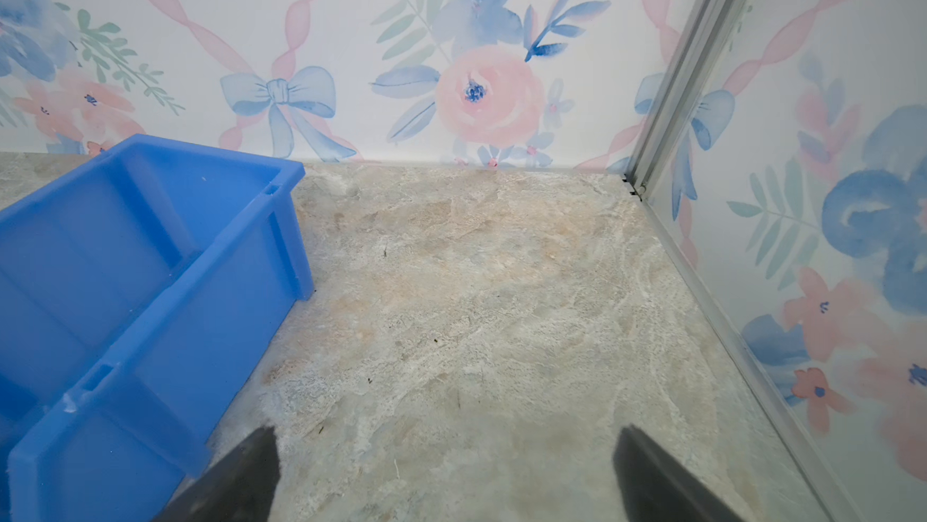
Along the tool axis, the blue bin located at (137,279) sits beyond the tool tip by 20.2 cm.
Centering the tool tip on the blue bin calls for a sideways translation of 26.7 cm to the left.
